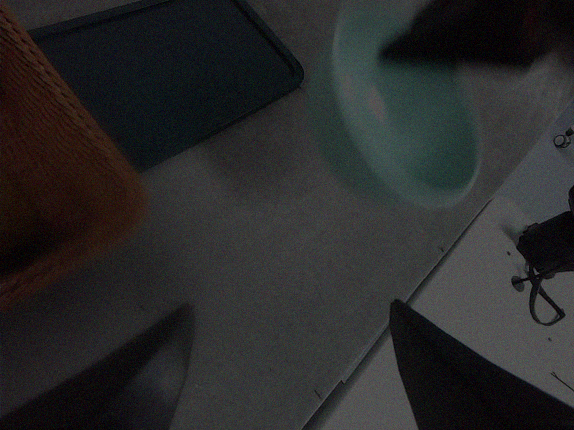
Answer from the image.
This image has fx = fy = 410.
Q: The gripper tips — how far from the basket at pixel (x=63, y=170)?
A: Around 0.265 m
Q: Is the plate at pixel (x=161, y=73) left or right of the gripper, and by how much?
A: 0.131 m left
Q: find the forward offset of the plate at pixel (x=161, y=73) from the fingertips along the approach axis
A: Around 0.323 m
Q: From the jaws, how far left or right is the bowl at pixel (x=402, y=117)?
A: 0.084 m right
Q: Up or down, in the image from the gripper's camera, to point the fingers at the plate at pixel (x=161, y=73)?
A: Up
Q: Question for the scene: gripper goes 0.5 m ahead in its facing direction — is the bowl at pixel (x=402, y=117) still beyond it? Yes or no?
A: No
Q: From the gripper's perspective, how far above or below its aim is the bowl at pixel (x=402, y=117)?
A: 0.032 m up
